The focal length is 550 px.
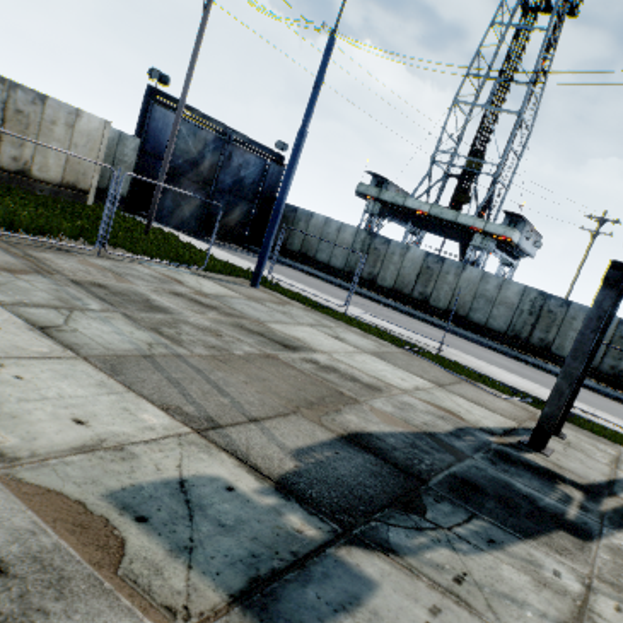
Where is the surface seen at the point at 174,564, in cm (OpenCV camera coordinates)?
(-93, 173, 361)

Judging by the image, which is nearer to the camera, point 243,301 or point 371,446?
point 371,446

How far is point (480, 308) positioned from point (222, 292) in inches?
766

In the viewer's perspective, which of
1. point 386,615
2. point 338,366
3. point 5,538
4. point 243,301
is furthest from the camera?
point 243,301

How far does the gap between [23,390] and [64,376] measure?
66 centimetres

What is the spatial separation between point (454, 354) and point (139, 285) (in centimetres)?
1134

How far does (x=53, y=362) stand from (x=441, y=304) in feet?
89.8

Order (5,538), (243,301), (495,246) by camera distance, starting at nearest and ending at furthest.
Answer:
(5,538)
(243,301)
(495,246)

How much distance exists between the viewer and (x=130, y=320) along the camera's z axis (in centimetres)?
927

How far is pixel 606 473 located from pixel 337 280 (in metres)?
24.3

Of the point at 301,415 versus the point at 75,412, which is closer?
the point at 75,412

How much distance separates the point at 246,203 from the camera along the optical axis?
35.4m

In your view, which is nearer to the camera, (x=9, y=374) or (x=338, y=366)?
(x=9, y=374)

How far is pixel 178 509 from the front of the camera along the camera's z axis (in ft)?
14.0

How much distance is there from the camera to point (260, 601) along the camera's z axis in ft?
11.5

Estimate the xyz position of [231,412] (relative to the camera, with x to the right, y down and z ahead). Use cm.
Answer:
(-98, 126, 668)

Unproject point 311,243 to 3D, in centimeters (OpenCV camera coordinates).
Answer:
(7, -433, 3665)

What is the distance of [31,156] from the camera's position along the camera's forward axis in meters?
20.6

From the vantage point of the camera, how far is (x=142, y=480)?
178 inches

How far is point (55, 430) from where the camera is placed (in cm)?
487

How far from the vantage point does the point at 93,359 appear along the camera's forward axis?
22.7 ft

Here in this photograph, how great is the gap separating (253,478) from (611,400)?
23.2 m

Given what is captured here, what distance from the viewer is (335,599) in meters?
3.75
